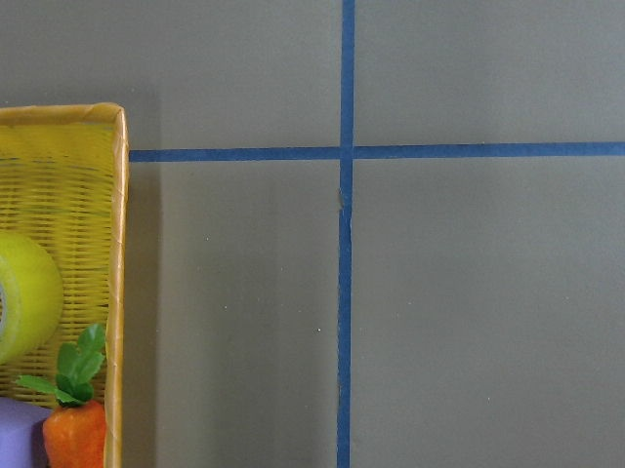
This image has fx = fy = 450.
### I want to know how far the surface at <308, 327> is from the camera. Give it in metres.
0.360 m

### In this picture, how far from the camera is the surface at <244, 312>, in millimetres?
365 mm

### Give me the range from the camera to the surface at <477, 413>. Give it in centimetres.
34.3 cm

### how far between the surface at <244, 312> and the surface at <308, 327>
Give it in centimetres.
5.3 cm

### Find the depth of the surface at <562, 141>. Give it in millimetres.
340 mm

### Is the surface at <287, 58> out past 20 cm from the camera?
Yes

